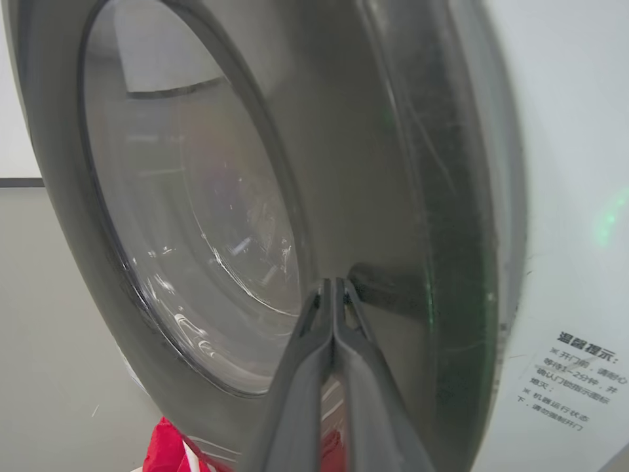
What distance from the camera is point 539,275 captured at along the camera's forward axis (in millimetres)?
161

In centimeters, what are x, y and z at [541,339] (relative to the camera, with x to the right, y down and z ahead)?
(12.6, 5.7, 16.9)

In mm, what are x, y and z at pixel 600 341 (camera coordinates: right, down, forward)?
(141, 51, 147)

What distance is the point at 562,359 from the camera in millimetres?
164

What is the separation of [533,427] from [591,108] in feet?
0.58

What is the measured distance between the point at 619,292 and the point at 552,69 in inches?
4.06

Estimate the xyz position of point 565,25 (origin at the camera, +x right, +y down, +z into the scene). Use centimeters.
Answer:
(9.8, -8.3, 12.5)

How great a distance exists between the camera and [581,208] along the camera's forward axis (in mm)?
141

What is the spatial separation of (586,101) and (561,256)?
7.0 centimetres

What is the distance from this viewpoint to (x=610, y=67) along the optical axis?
0.12m

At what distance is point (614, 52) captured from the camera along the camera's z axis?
0.381 ft

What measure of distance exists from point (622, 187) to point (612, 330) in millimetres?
68

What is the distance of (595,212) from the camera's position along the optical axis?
138 millimetres

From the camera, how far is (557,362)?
0.17 meters

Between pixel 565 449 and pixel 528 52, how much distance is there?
20.7 centimetres

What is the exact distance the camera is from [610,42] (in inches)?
4.57

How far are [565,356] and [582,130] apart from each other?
0.12 m

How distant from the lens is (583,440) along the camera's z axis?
15.6 centimetres
